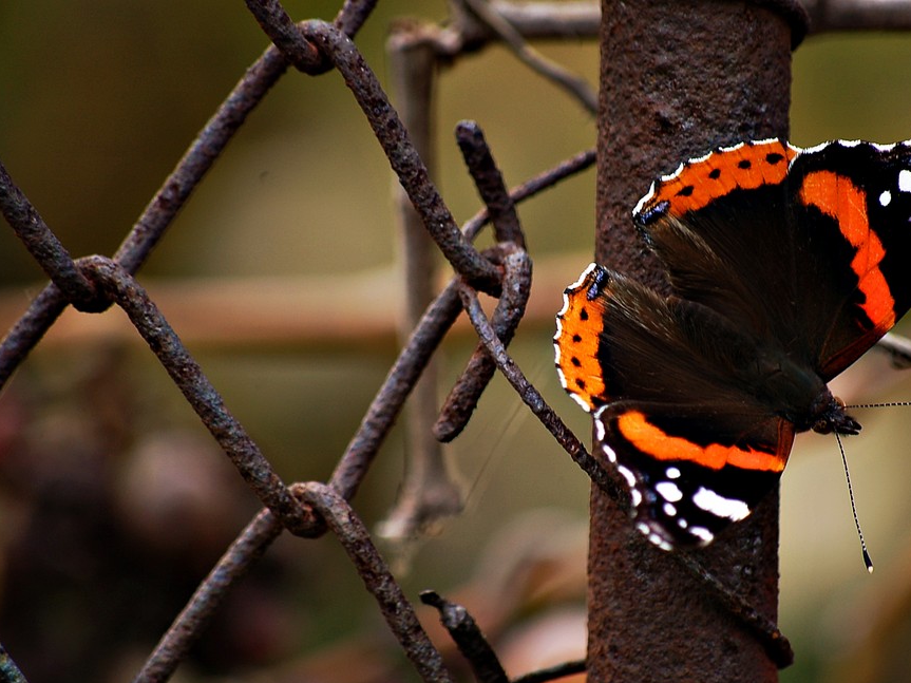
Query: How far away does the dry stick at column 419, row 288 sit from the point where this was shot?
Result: 9.3 inches
